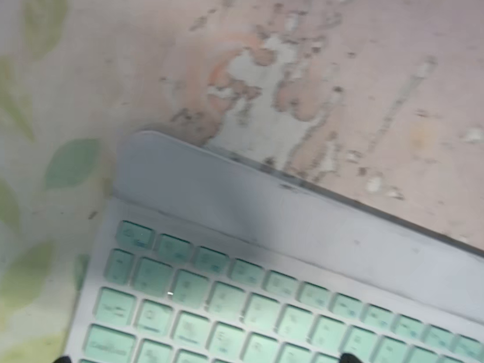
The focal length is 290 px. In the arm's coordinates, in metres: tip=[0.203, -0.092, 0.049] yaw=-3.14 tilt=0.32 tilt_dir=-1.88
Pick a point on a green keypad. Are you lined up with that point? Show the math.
Green keypad: pixel (192, 284)
Where the gripper would land: (199, 288)
Gap right in the picture ≈ -0.003 m
Gap up in the picture ≈ 0.002 m
Picture right, in the arm's axes = (cos(yaw), sin(yaw)) = (cos(-3.14), sin(-3.14)) = (-1.000, -0.002)
Picture up, in the arm's axes = (-sin(yaw), cos(yaw)) = (0.002, -1.000)
Move = gap right × picture right + gap up × picture up = -0.003 × (-1.000, -0.002) + 0.002 × (0.002, -1.000) = (0.003, -0.002) m
Target = tip + move = (0.203, -0.092) + (0.003, -0.002) = (0.206, -0.094) m
Length of the move = √(0.003² + (-0.002)²) = 0.004 m
Lined up (within 0.02 m)? 0.004 < 0.02, so yes
